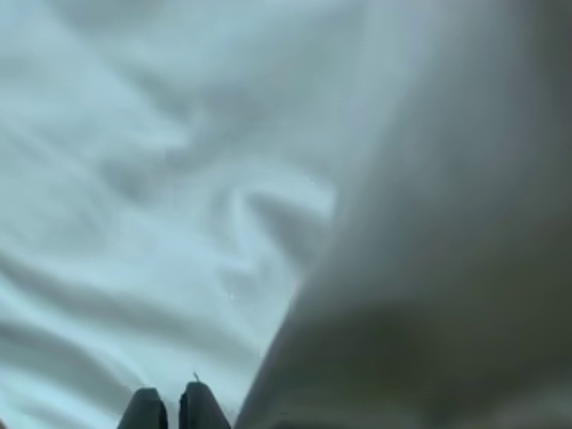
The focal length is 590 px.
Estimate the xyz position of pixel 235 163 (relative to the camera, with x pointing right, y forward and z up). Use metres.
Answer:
(-0.011, 0.130, 0.011)

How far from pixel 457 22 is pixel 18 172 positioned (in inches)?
5.53

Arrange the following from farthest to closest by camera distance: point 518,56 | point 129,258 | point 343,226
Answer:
point 129,258 > point 343,226 > point 518,56

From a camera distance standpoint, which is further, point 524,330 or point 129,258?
point 129,258

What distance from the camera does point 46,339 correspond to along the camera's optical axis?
0.215 metres

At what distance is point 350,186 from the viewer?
0.120 meters

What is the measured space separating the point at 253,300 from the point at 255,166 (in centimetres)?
3.6

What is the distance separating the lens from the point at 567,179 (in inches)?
3.96

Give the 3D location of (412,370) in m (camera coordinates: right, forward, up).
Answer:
(0.025, 0.129, -0.033)

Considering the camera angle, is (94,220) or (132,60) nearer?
(132,60)

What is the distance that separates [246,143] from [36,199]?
0.090 m

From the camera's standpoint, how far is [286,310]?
0.458ft

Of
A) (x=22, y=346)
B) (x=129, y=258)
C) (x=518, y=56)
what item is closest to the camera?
(x=518, y=56)

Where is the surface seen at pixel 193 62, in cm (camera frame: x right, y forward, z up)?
(-2.0, 12.4, 3.3)

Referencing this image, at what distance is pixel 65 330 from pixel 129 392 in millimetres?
34

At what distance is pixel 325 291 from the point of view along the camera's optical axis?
13.1 cm

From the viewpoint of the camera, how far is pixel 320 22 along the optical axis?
0.356 ft

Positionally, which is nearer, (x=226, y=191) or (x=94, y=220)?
(x=226, y=191)

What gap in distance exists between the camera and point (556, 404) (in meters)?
0.117

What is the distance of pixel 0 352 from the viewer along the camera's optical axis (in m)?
0.232

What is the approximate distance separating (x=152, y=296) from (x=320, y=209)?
6.7 centimetres

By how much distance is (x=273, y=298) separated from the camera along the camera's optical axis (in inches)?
5.54

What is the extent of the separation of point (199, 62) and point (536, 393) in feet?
0.300
